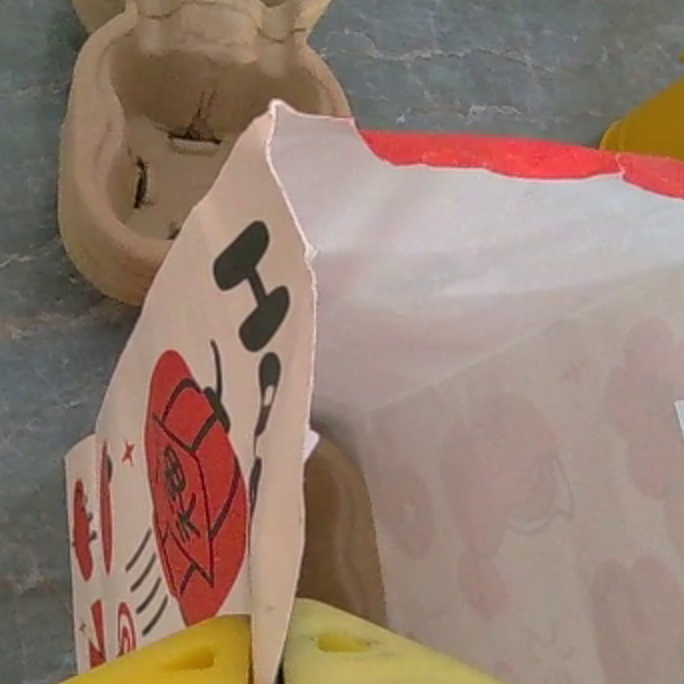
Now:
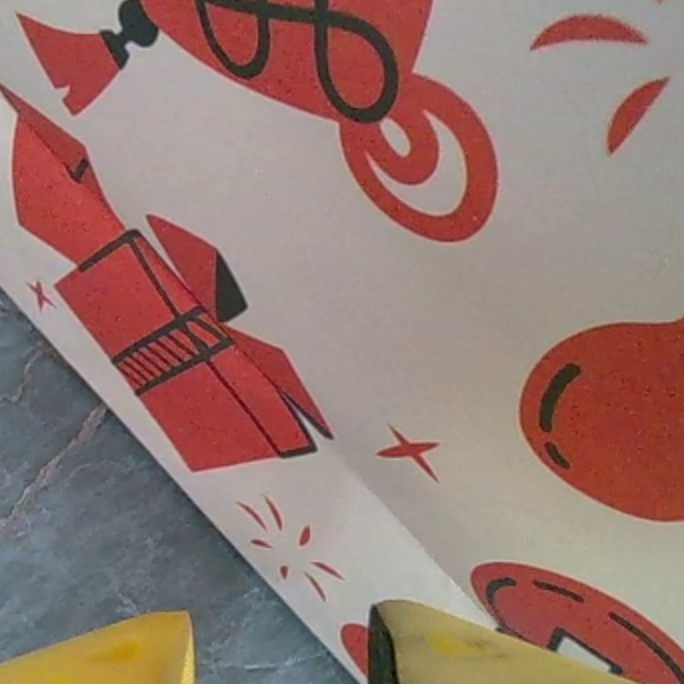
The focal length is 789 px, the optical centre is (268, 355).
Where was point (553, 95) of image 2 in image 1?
out of view
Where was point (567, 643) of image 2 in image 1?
out of view
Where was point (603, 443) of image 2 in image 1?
out of view
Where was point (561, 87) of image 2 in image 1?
out of view
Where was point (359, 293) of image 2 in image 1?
out of view
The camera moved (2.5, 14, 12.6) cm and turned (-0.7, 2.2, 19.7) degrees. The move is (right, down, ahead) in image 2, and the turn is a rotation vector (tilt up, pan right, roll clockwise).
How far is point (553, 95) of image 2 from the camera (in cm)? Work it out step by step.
In image 1: out of view, so can't triangulate
Estimated depth ≈ 6.5 cm
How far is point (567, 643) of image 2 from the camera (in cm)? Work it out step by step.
In image 1: out of view, so can't triangulate
Estimated depth ≈ 10.7 cm
